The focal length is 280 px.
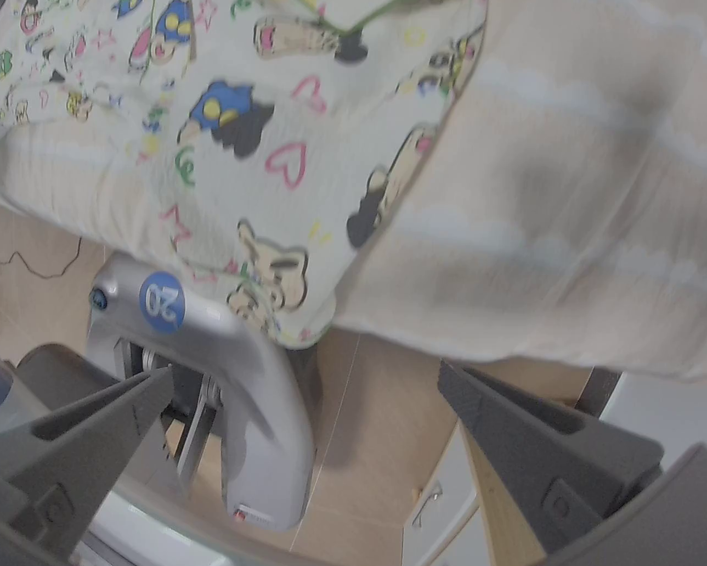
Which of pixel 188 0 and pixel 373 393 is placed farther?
pixel 373 393

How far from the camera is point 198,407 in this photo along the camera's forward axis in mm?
488

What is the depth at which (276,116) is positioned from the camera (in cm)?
12.8

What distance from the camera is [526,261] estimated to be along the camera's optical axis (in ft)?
0.469

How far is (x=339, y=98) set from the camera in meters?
0.125

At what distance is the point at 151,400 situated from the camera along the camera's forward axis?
0.072 meters

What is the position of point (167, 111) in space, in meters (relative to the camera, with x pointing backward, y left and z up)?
(-0.135, 0.118, 0.108)

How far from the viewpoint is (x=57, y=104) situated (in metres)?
0.141

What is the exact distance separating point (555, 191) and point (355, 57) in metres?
0.121

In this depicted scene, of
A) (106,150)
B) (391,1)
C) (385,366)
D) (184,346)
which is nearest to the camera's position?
(391,1)

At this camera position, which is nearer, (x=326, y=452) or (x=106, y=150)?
(x=106, y=150)

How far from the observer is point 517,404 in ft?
0.224

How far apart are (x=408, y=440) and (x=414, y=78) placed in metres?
0.774

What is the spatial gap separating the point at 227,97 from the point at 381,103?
3.41 inches

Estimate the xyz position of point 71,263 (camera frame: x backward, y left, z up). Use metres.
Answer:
(-0.701, 0.987, 0.025)

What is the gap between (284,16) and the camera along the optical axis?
0.108 meters

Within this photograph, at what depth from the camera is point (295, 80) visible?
123mm

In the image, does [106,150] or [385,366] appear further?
[385,366]

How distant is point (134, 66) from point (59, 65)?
0.128 m

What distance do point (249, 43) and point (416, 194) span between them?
0.125 metres

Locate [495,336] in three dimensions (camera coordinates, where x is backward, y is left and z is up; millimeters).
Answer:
(-165, -84, -33)

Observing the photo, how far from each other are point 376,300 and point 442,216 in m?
0.059

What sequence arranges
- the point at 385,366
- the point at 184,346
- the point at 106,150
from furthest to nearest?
1. the point at 385,366
2. the point at 184,346
3. the point at 106,150
